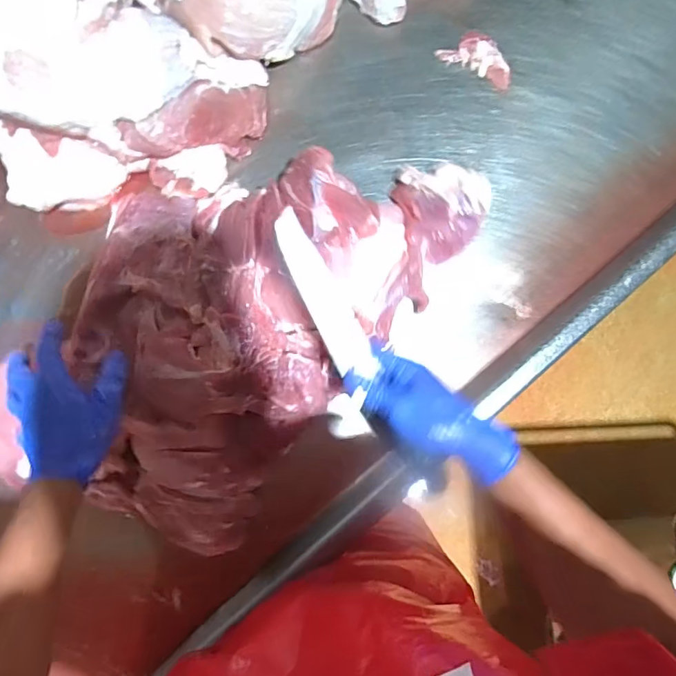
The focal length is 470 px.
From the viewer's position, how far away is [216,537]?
498 millimetres

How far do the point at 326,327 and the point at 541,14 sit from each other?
55.3cm

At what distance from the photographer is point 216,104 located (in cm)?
54.8

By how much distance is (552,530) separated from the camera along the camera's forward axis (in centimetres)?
36.4

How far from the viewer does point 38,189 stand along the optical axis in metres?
0.543

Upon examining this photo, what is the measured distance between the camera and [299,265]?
16.70 inches

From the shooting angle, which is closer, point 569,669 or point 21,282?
point 569,669

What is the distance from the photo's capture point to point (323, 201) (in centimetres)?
49.9

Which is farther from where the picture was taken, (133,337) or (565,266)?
(565,266)

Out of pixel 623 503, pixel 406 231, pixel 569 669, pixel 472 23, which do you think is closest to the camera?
pixel 569 669

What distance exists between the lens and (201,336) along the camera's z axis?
19.53 inches

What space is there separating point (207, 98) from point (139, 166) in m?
0.119

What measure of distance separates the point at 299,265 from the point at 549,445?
4.047ft

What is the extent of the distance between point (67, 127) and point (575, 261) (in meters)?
0.603

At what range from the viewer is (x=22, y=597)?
0.338 meters

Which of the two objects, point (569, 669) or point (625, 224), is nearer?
point (569, 669)

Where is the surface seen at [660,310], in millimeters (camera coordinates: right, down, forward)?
(975, -85, 1436)

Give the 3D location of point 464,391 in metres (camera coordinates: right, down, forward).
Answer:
(0.161, 0.068, 0.605)

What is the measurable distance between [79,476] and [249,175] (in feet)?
1.297

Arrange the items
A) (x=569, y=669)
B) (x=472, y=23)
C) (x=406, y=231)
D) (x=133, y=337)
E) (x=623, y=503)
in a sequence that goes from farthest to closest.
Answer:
(x=623, y=503), (x=472, y=23), (x=406, y=231), (x=133, y=337), (x=569, y=669)

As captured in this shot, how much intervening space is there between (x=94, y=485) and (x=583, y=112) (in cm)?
76.0

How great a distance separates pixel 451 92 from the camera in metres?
0.626

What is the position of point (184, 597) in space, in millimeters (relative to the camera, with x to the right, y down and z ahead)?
(-172, 291, 532)
